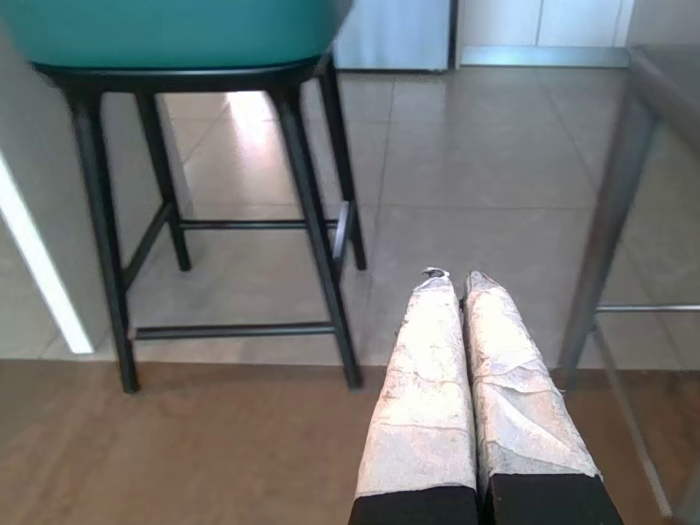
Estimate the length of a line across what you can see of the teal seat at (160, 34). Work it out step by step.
Real size ≈ 36.6 cm
Endpoints: (10, 34), (335, 34)
Size in the image = 335 - 10 = 325 px
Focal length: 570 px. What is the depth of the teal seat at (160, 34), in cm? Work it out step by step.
Distance = focal length × real size / size in the image = 570 × 36.6 / 325 = 64.2 cm
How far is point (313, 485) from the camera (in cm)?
87.8
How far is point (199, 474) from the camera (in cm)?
89.1
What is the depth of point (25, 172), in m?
0.878
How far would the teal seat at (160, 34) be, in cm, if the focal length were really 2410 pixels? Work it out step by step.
Distance = focal length × real size / size in the image = 2410 × 36.6 / 325 = 271.4 cm
